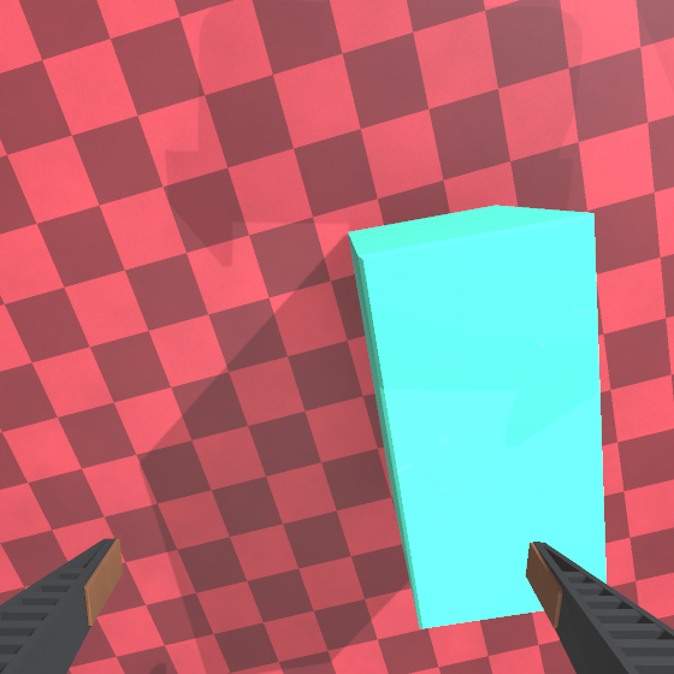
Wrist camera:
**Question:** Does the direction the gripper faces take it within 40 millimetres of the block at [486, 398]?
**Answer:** No

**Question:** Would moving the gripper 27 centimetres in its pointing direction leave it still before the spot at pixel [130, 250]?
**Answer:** No

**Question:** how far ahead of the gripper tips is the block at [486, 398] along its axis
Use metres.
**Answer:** About 0.032 metres

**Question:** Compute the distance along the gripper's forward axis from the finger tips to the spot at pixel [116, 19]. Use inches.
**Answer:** About 4.4 inches

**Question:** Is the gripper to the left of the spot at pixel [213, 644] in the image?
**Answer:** No

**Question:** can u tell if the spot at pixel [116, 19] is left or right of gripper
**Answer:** Left

